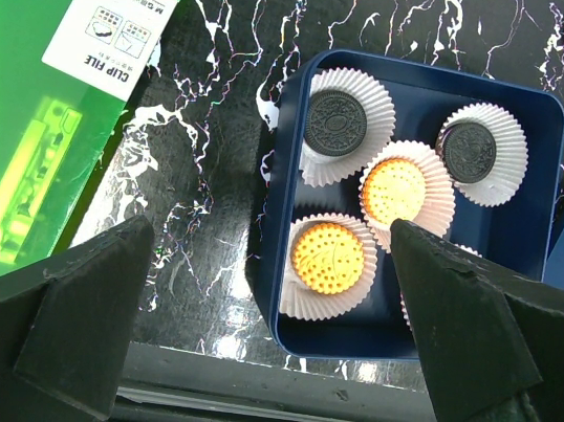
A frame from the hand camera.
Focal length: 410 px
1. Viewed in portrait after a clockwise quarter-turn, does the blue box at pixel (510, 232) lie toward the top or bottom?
bottom
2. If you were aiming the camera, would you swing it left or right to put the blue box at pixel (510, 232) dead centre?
right
